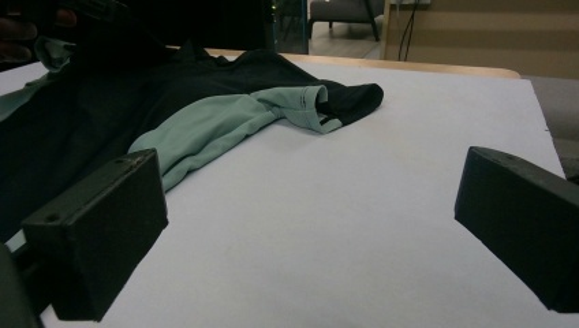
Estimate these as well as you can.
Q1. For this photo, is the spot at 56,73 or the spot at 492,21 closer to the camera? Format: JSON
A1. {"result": "spot at 56,73"}

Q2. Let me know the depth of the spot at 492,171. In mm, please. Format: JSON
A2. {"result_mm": 80}

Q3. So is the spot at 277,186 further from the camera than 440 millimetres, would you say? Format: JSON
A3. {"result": false}

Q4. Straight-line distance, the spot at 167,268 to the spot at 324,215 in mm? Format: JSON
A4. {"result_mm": 98}

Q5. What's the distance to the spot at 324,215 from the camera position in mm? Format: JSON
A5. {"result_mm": 190}

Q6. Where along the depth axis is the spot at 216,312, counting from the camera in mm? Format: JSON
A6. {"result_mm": 143}

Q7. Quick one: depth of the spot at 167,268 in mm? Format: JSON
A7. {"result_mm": 166}

